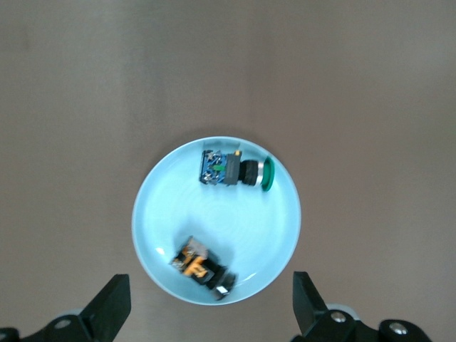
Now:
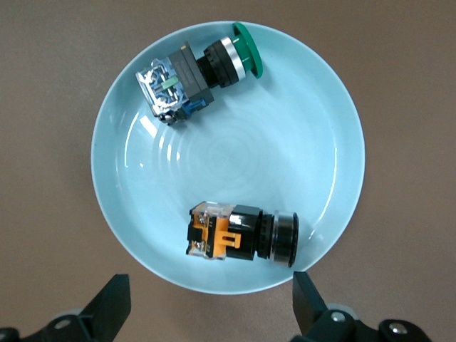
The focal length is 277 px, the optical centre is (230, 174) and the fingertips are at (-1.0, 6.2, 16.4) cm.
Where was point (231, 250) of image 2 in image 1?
[194, 275]
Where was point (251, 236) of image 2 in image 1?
[211, 276]
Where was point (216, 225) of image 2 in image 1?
[195, 259]
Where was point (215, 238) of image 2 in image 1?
[190, 265]
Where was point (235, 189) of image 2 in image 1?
[211, 238]
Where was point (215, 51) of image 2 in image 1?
[252, 165]
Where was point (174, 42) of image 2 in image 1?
[233, 143]
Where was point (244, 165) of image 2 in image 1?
[225, 228]
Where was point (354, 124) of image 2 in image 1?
[292, 243]
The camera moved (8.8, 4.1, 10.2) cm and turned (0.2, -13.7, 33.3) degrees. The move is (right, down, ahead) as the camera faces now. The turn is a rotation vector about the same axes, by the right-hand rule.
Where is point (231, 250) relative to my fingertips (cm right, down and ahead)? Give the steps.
Same point in image 1: (194, 275)
Lens distortion: small
Corrected for the turn = (194, 275) rotated by (-0.2, 13.7, -33.3) degrees = (320, 263)
Shift in x = 320 − 231 = 89 px
Pixels from centre = 320 − 230 = 90 px
Depth = (focal length × move right − pixels from centre × move ahead) / shift = (277 × 8.8 − 90 × 10.2) / 89 = (2437.6 − 918) / 89 = 1519.6 / 89 = 17.1 cm
Right of the camera = (x − centre x) × depth / focal length = (231 − 230) × 17.1 / 277 = 0.1 cm
Down from the camera = (y − centre y) × depth / focal length = (250 − 174) × 17.1 / 277 = 4.7 cm
From the fingertips = (right, down, depth) − fingertips = (0.1, 4.7, 17.1) − (-1.0, 6.2, 16.4) = (1.1, -1.5, 0.7) cm
Between the fingers? maybe
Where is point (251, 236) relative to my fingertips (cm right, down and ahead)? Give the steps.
Same point in image 1: (211, 276)
Lens distortion: small
Corrected for the turn = (211, 276) rotated by (-0.2, 13.7, -33.3) degrees = (336, 255)
Shift in x = 336 − 251 = 85 px
Pixels from centre = 336 − 230 = 106 px
Depth = (focal length × move right − pixels from centre × move ahead) / shift = (277 × 8.8 − 106 × 10.2) / 85 = (2437.6 − 1081.2) / 85 = 1356.4 / 85 = 16.0 cm
Right of the camera = (x − centre x) × depth / focal length = (251 − 230) × 16.0 / 277 = 1.2 cm
Down from the camera = (y − centre y) × depth / focal length = (236 − 174) × 16.0 / 277 = 3.6 cm
From the fingertips = (right, down, depth) − fingertips = (1.2, 3.6, 16.0) − (-1.0, 6.2, 16.4) = (2.2, -2.6, -0.4) cm
Between the fingers? no
